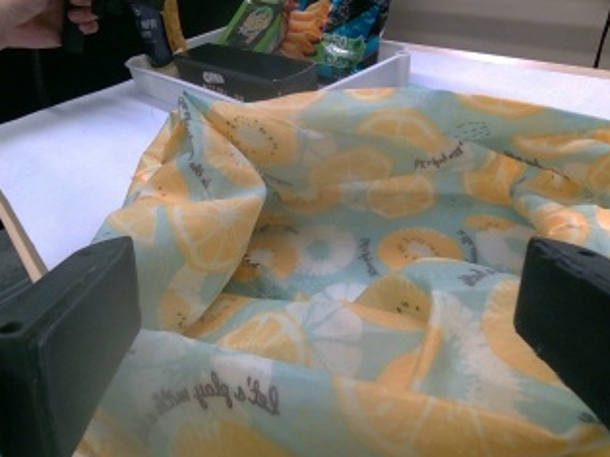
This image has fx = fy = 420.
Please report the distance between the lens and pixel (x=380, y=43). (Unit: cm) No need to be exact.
The depth is 44 centimetres.
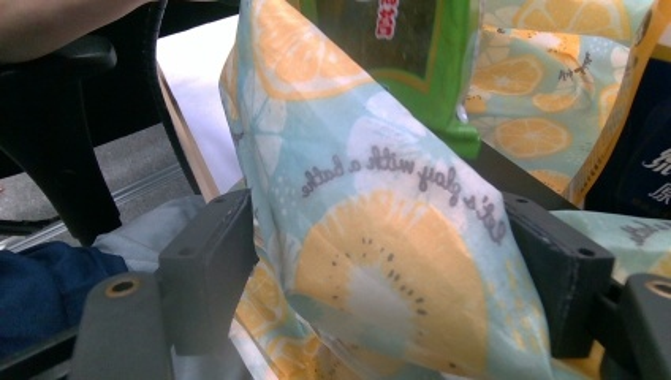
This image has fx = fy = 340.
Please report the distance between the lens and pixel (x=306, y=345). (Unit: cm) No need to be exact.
The depth is 17 centimetres.
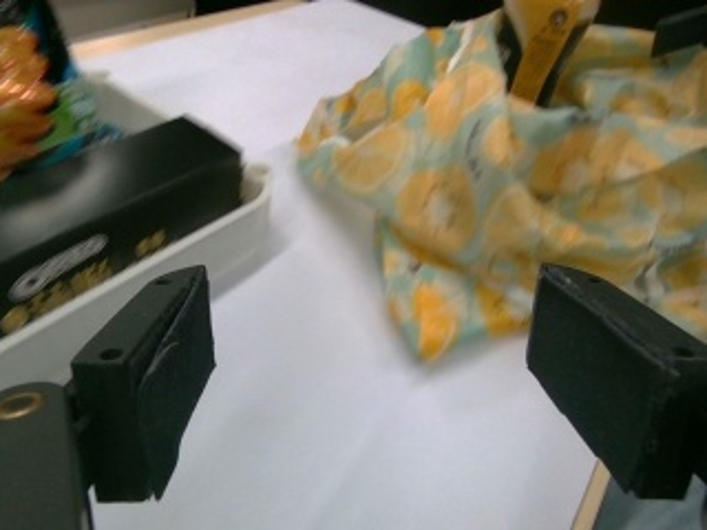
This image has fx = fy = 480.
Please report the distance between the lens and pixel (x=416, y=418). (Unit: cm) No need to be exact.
The depth is 22 centimetres.
